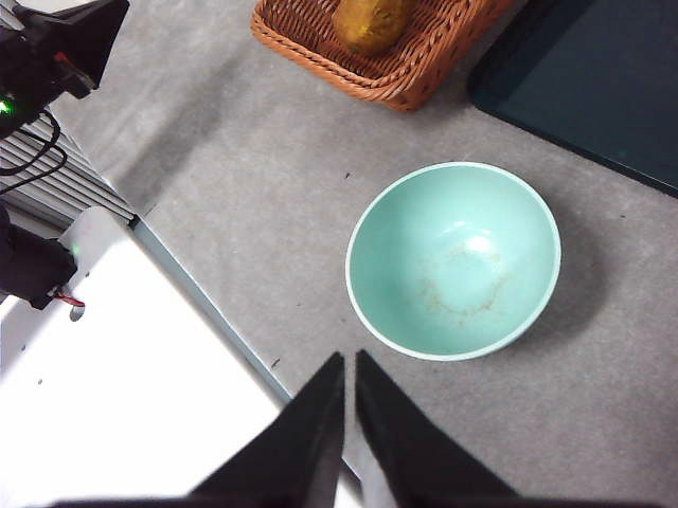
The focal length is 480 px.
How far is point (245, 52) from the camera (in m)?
0.503
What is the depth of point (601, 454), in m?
0.249
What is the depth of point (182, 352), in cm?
38.2
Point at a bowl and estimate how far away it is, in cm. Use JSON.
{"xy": [453, 259], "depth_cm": 32.1}
